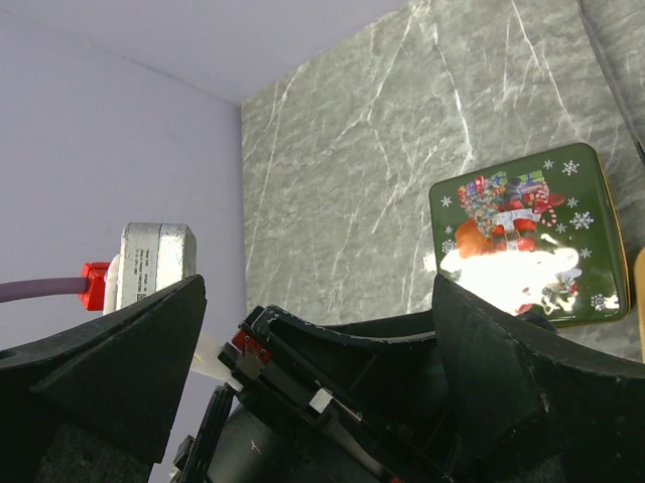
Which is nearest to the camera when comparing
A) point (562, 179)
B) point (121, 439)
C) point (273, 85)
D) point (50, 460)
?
point (50, 460)

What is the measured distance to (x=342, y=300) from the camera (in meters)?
0.622

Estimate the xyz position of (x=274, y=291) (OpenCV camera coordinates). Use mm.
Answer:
(-102, 96, 728)

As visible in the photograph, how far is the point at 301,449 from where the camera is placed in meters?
0.146

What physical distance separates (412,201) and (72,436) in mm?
515

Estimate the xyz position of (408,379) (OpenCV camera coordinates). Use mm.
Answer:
(28, 50, 140)

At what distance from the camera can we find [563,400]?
2.51 inches

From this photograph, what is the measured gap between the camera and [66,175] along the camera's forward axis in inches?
23.51

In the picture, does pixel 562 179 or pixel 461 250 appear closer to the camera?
pixel 562 179

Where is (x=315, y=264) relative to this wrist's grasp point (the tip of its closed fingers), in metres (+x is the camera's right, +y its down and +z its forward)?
(-0.018, 0.023, 0.516)

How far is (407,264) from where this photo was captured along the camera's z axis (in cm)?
55.3

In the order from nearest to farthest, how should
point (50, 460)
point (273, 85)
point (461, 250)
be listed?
point (50, 460) < point (461, 250) < point (273, 85)

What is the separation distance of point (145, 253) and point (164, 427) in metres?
0.064

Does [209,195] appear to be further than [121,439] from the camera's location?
Yes

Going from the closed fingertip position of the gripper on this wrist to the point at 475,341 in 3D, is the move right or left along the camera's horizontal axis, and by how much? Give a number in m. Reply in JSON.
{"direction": "right", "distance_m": 0.043}

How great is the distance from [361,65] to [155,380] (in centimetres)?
62.4

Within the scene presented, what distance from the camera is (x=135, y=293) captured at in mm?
148

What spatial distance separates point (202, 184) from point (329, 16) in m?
0.381

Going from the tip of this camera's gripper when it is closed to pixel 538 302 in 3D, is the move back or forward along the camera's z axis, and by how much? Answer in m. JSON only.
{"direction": "forward", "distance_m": 0.230}

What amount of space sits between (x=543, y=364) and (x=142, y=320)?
94 millimetres

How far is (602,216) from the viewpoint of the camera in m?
0.355

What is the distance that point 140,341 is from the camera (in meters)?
0.102

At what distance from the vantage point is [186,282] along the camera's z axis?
0.451ft

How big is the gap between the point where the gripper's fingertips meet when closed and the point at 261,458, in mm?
69

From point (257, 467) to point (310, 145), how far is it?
1.981 ft

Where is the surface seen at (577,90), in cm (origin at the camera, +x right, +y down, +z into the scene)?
(27.3, -16.4, 43.2)

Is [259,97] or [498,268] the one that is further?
[259,97]
